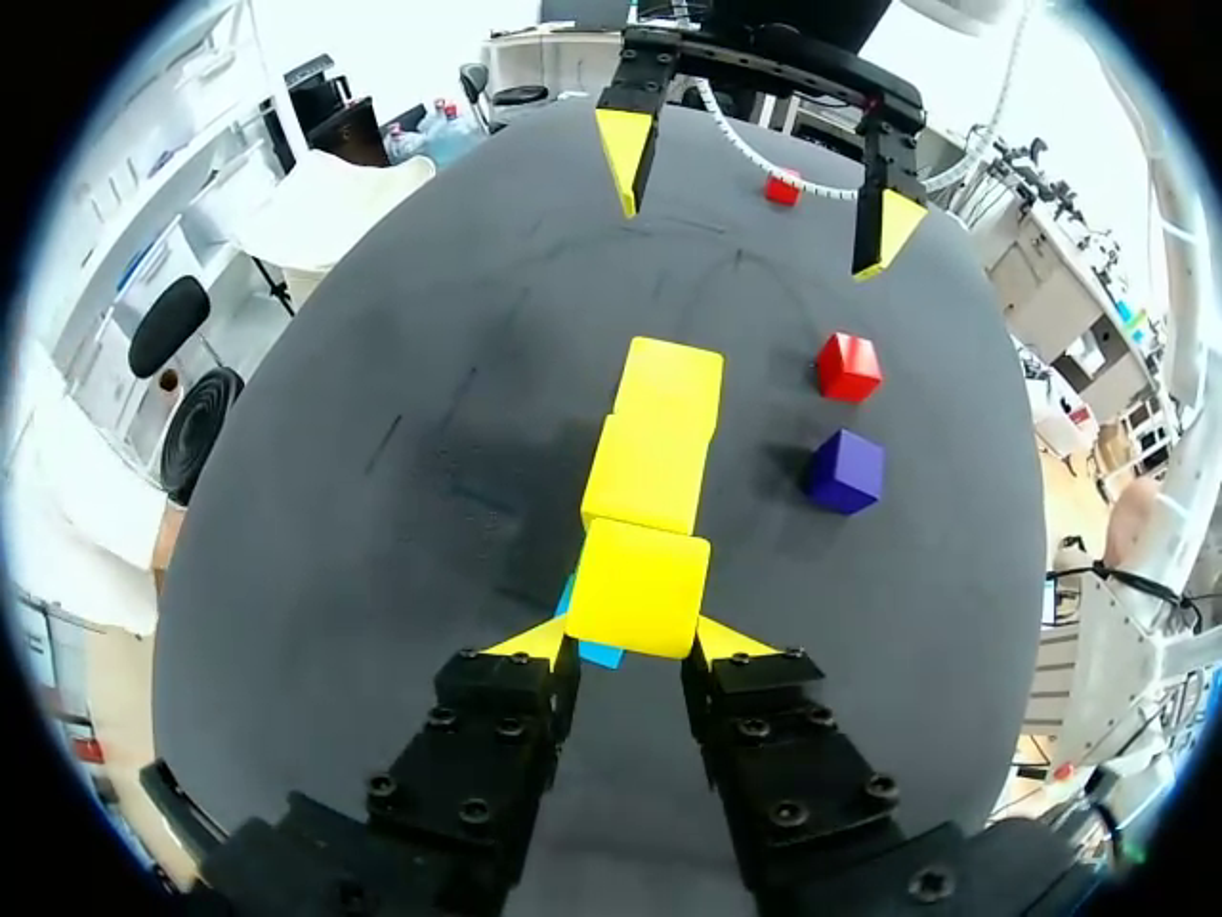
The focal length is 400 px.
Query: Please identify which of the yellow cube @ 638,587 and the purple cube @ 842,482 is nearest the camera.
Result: yellow cube
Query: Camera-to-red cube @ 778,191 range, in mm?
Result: 313
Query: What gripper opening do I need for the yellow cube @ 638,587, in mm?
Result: 31
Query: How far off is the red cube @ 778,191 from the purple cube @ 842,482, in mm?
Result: 316
